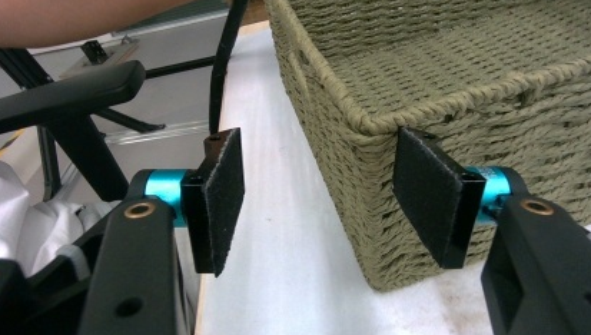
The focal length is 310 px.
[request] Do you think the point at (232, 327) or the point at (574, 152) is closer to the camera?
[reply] the point at (574, 152)
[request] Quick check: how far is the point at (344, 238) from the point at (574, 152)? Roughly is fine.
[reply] roughly 0.13 m
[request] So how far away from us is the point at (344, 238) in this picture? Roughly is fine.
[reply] roughly 0.21 m
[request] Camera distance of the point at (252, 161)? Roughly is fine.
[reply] roughly 0.28 m
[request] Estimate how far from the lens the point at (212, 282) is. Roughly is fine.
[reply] roughly 0.21 m
